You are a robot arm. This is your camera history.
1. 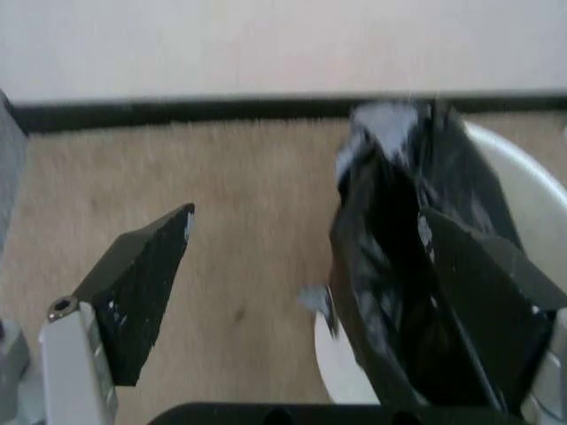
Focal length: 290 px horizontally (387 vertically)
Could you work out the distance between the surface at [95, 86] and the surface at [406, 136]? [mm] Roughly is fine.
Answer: 512
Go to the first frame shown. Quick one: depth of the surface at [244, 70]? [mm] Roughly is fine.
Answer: 532
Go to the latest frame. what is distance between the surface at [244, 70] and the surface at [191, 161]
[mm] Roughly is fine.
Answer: 168
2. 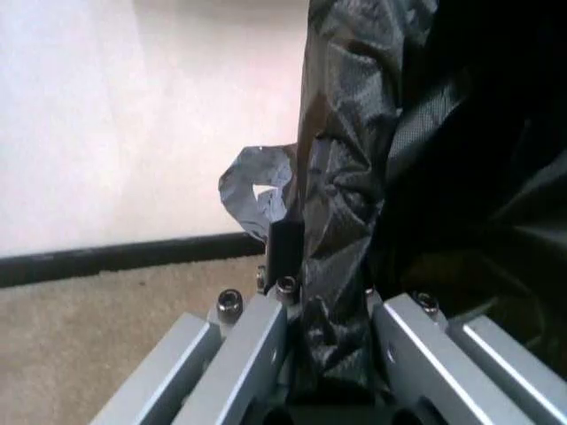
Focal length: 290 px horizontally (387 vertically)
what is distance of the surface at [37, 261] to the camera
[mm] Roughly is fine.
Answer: 506
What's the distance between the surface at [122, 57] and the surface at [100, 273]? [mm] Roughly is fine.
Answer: 332
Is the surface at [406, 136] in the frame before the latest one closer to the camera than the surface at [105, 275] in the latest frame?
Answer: Yes
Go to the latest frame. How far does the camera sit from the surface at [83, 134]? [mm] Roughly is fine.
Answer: 419
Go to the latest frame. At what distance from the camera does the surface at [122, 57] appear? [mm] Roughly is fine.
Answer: 381
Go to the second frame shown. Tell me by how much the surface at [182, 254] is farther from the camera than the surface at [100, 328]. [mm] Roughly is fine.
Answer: 89
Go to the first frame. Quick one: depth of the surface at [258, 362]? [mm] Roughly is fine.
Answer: 444
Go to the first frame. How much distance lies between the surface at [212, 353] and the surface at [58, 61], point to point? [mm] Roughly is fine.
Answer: 427
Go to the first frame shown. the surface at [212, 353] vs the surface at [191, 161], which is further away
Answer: surface at [191, 161]
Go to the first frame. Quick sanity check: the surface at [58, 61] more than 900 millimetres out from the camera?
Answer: No
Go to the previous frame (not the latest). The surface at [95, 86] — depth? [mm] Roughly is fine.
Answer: 494
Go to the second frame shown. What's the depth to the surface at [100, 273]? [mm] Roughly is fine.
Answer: 557
